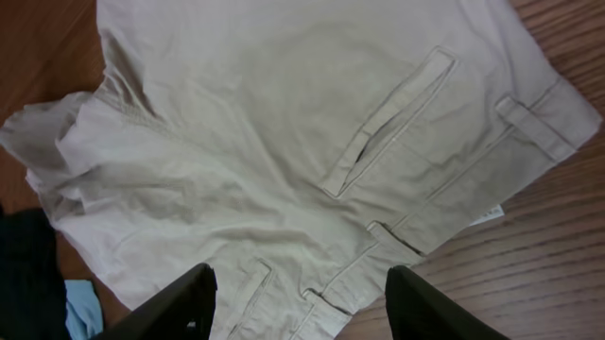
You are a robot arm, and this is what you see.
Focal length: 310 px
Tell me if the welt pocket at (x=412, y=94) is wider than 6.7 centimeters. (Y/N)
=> N.
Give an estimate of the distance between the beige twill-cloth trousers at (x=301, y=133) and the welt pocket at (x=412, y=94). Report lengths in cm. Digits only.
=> 10.5
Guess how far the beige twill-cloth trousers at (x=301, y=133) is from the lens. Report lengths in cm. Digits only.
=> 29.4
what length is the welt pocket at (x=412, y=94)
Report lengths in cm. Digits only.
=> 15.3
